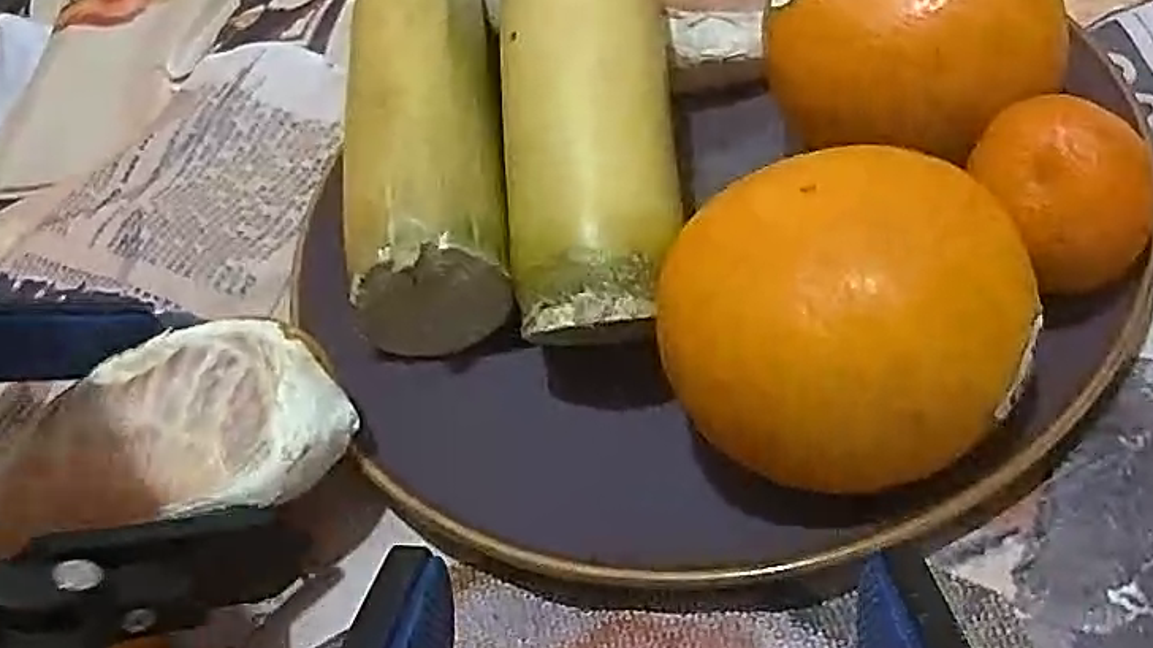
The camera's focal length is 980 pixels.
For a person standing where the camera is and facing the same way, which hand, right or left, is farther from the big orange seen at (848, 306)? left
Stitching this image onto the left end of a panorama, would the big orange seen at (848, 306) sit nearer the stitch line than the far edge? yes
